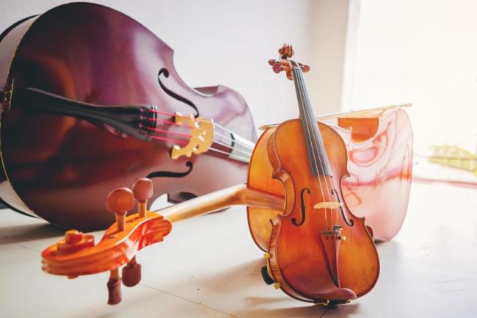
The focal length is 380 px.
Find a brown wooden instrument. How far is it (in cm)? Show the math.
Position in the image: (315, 208)
Opposite edges: (282, 47), (332, 300)
Apparent size = sqrt((332 - 282)^2 + (300 - 47)^2) = 258 px
Actual size: about 51.2 cm
Depth = focal length * actual size / apparent size = 380 * 51.2 / 258 = 75.4 cm
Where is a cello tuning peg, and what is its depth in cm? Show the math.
Position in the image: (120, 205)
Opposite edges: (119, 231), (120, 188)
Apparent size = sqrt((120 - 119)^2 + (231 - 188)^2) = 43 px
Actual size: about 6.2 cm
Depth = focal length * actual size / apparent size = 380 * 6.2 / 43 = 54.8 cm
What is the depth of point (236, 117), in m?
1.489
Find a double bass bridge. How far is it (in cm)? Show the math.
Position in the image: (196, 137)
Opposite edges: (176, 159), (203, 118)
Apparent size = sqrt((203 - 176)^2 + (159 - 118)^2) = 49 px
Actual size: about 15.8 cm
Depth = focal length * actual size / apparent size = 380 * 15.8 / 49 = 122.5 cm
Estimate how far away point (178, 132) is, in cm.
118.5
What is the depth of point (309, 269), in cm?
70.2
